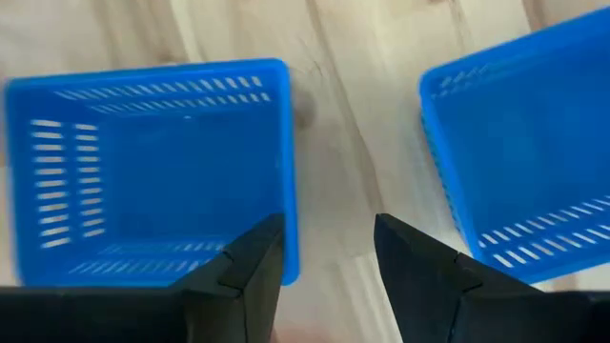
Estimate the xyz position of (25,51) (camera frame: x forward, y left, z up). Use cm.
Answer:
(22.4, 20.7, 9.0)

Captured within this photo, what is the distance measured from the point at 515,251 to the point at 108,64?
0.296 metres

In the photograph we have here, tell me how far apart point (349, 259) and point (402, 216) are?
1.89 inches

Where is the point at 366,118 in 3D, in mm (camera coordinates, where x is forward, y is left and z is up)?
(214, -41, 39)

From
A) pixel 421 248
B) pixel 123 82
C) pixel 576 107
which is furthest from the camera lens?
pixel 576 107

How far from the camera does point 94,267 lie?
0.187 m

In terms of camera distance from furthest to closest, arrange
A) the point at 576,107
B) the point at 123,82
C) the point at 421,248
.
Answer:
the point at 576,107 → the point at 123,82 → the point at 421,248

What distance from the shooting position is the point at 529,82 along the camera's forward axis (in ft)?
0.659

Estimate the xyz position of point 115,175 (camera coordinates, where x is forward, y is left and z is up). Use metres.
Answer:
(0.222, 0.139, -0.001)

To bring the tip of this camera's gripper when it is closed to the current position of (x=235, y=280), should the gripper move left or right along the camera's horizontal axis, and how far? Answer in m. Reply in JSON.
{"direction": "left", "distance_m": 0.024}

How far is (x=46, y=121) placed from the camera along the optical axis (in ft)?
0.610

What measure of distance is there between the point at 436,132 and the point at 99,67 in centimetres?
23.3

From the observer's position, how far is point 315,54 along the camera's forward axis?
214 mm

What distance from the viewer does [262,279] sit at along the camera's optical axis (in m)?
0.070

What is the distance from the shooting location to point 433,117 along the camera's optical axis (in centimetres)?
15.3

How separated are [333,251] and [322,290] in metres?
0.029

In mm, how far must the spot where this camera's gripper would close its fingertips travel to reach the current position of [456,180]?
81

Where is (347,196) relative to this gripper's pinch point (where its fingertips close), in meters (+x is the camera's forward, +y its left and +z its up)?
(0.107, -0.018, 0.003)

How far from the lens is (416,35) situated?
0.210 meters

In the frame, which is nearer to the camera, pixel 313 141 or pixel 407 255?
pixel 407 255

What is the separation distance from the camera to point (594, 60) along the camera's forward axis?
19.6 cm

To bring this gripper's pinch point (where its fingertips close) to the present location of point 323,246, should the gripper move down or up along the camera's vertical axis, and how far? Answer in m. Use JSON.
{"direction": "down", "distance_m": 0.032}

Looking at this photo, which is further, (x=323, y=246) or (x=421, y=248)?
(x=323, y=246)

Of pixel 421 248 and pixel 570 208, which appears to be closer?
pixel 421 248

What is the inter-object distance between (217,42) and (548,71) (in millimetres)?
223

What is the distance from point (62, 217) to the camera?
18.7cm

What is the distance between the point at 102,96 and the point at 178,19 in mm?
79
